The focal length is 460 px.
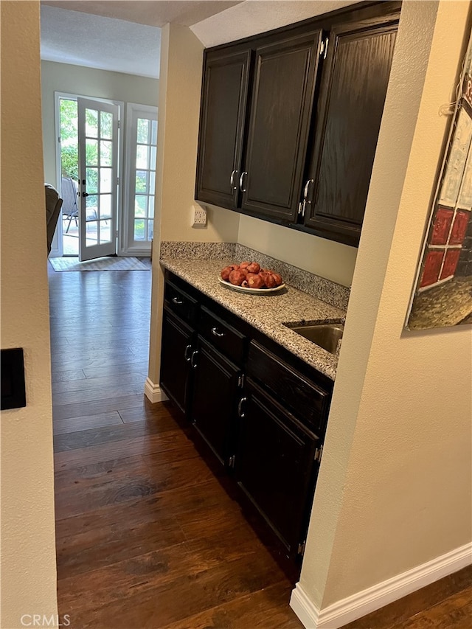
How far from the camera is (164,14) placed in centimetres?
229

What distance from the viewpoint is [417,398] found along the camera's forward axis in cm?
149

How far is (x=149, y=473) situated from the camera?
92.7 inches

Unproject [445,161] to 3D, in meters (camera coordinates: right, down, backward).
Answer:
(0.53, -0.38, -1.17)

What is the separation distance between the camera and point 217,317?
2.21 meters

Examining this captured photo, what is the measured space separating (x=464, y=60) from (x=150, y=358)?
2.40 metres

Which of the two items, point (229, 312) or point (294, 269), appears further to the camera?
point (294, 269)

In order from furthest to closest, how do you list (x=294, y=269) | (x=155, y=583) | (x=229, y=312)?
(x=294, y=269), (x=229, y=312), (x=155, y=583)

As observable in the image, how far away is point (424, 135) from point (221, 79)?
5.30ft

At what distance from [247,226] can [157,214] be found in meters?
0.57

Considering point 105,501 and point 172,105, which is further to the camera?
point 172,105

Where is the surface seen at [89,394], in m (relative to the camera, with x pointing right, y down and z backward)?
(-0.96, 0.52, -3.04)

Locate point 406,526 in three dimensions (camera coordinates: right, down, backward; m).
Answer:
(0.62, 0.77, -1.69)

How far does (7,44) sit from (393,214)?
91 cm

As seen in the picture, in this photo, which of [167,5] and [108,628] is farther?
[167,5]

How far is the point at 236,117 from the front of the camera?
7.70 ft

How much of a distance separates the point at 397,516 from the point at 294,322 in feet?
2.64

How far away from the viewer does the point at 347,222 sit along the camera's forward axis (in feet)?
5.65

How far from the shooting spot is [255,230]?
286 cm

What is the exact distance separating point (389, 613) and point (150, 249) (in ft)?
19.3

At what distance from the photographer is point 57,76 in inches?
226

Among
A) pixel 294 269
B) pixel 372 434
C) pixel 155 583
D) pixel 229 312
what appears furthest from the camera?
pixel 294 269

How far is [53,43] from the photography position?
459 cm
